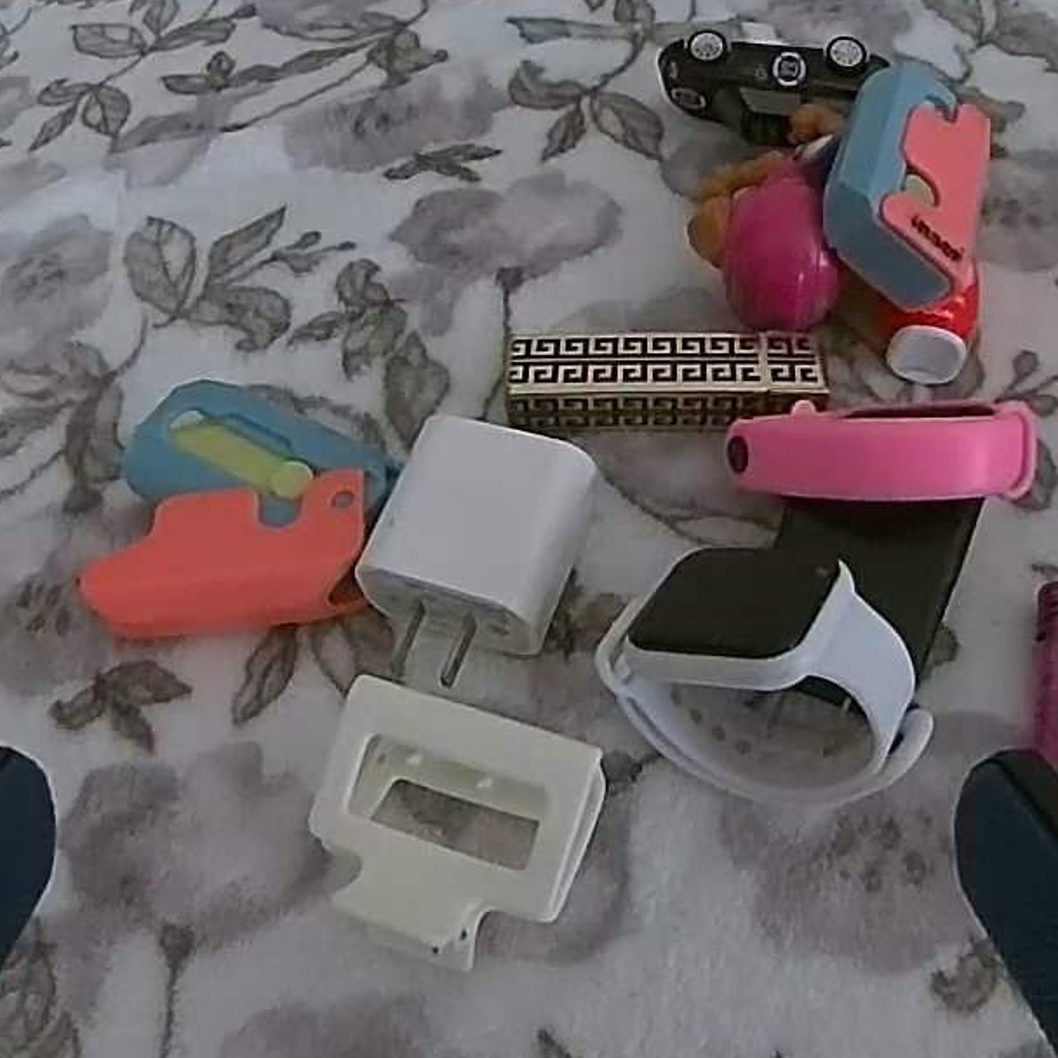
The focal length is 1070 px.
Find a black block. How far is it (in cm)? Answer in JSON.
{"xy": [903, 578], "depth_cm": 20.5}
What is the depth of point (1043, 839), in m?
0.087
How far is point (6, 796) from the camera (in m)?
0.094
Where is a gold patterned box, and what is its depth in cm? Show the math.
Location: (660, 378)
Edge pixels: (503, 386), (823, 376)
Span in the image = √((823 - 503)² + (386 - 376)²) = 320 px
Actual span ≈ 7.9 cm
Distance = focal length · actual span / span in the image = 1070 · 7.9 / 320 = 26.4 cm
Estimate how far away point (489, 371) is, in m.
0.286
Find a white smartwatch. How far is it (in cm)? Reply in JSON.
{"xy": [764, 665], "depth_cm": 17.8}
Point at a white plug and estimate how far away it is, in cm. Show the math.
Location: (477, 543)
Edge pixels: (380, 517), (562, 591)
Span in the image = √((562 - 380)² + (591 - 517)²) = 196 px
Actual span ≈ 4.3 cm
Distance = focal length · actual span / span in the image = 1070 · 4.3 / 196 = 23.5 cm
